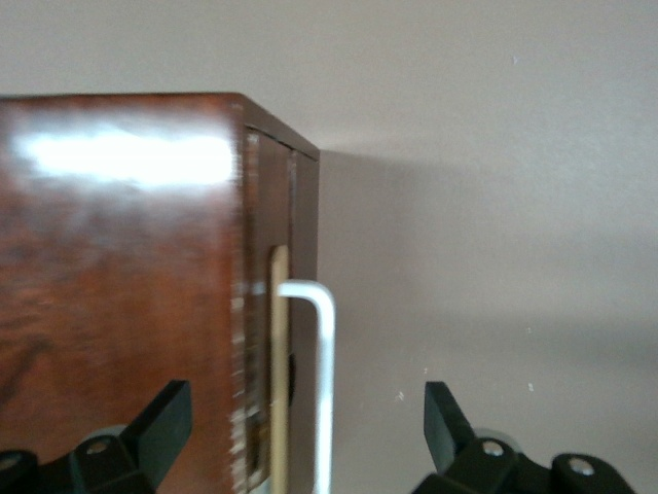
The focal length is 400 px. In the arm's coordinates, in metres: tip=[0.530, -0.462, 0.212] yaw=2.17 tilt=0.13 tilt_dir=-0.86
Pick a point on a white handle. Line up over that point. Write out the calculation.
White handle: at (323, 382)
Spot straight below the gripper: (330, 346)
Error right in the picture ≈ -0.006 m
Error up in the picture ≈ -0.024 m
Picture right, in the arm's axes = (cos(yaw), sin(yaw)) = (cos(2.17), sin(2.17)) = (-0.564, 0.826)
Picture up, in the arm's axes = (-sin(yaw), cos(yaw)) = (-0.826, -0.564)
Move = error right × picture right + error up × picture up = -0.006 × (-0.564, 0.826) + (-0.024) × (-0.826, -0.564) = (0.023, 0.009) m
Target = tip + move = (0.530, -0.462) + (0.023, 0.009) = (0.553, -0.453) m
Length of the move = √(0.023² + 0.009²) = 0.025 m
Already lined up (within 0.02 m)? 0.025 ≥ 0.02, so no
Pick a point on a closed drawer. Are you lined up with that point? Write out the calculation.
Closed drawer: at (277, 309)
Spot straight below the gripper: (330, 346)
Error right in the picture ≈ -0.027 m
Error up in the picture ≈ 0.026 m
Picture right, in the arm's axes = (cos(yaw), sin(yaw)) = (cos(2.17), sin(2.17)) = (-0.564, 0.826)
Picture up, in the arm's axes = (-sin(yaw), cos(yaw)) = (-0.826, -0.564)
Move = error right × picture right + error up × picture up = -0.027 × (-0.564, 0.826) + 0.026 × (-0.826, -0.564) = (-0.006, -0.037) m
Target = tip + move = (0.530, -0.462) + (-0.006, -0.037) = (0.524, -0.499) m
Length of the move = √((-0.006)² + (-0.037)²) = 0.037 m
Lined up (within 0.02 m)? 0.037 ≥ 0.02, so no
